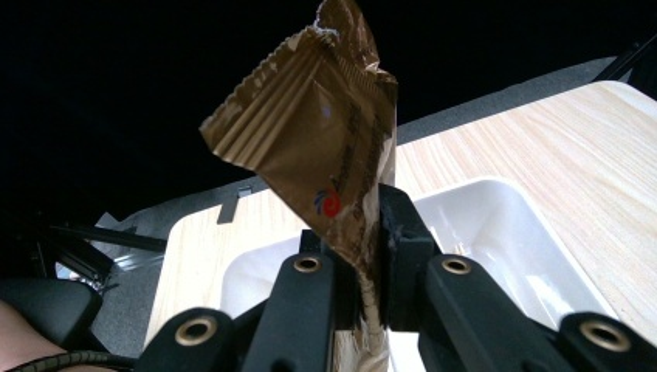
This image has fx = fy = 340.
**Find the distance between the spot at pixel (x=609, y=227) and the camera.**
around 29.3 cm

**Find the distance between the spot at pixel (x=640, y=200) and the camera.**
around 30.1 cm

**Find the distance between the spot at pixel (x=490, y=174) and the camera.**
around 36.7 cm

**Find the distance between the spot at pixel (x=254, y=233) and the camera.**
around 41.2 cm

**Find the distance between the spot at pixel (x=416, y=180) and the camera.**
around 39.2 cm

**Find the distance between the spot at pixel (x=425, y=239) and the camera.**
around 7.3 cm

